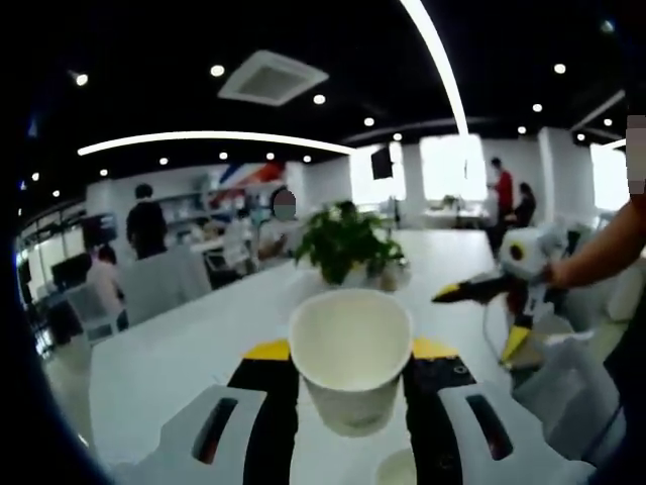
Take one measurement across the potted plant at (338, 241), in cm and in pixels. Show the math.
Actual size ≈ 31.8 cm
Edge pixels: (317, 213), (367, 278)
Apparent size = √((367 − 317)² + (278 − 213)²) = 82 px
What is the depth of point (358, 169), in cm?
617.4
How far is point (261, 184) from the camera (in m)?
5.618
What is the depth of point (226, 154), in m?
4.516
